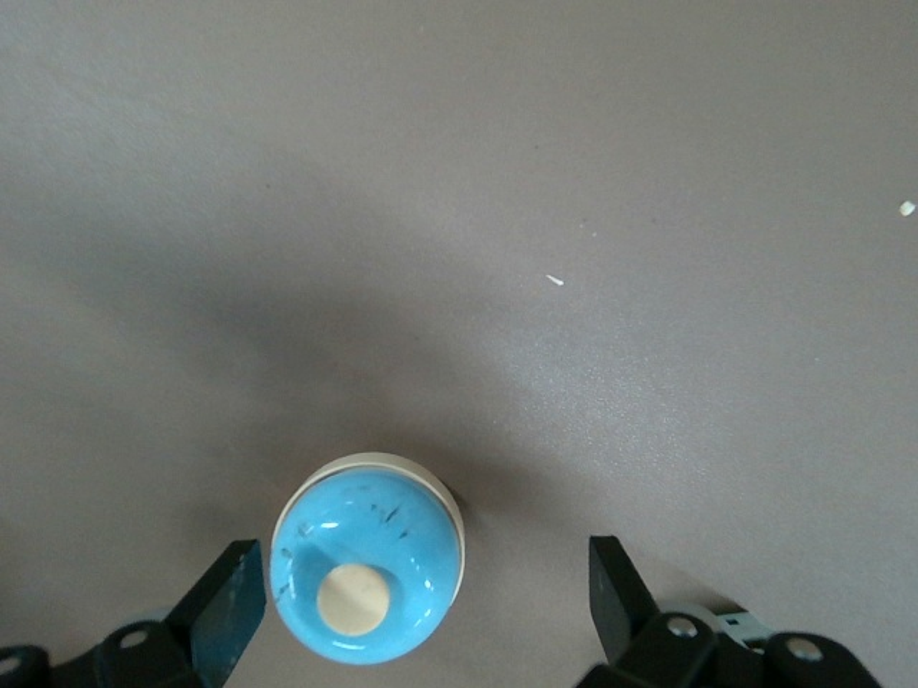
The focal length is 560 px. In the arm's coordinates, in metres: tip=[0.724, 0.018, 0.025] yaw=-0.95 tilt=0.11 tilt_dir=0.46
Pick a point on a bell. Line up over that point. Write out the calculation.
Bell: pixel (367, 576)
Where the gripper would land: (425, 548)
Error right in the picture ≈ -0.016 m
Error up in the picture ≈ -0.003 m
Picture right, in the arm's axes = (cos(yaw), sin(yaw)) = (cos(-0.95), sin(-0.95)) = (0.582, -0.813)
Picture up, in the arm's axes = (-sin(yaw), cos(yaw)) = (0.813, 0.582)
Move = error right × picture right + error up × picture up = -0.016 × (0.582, -0.813) + (-0.003) × (0.813, 0.582) = (-0.012, 0.011) m
Target = tip + move = (0.724, 0.018) + (-0.012, 0.011) = (0.712, 0.029) m
Distance to move = √((-0.012)² + 0.011²) = 0.016 m
Lined up before moving (within 0.02 m)? 0.016 < 0.02, so yes
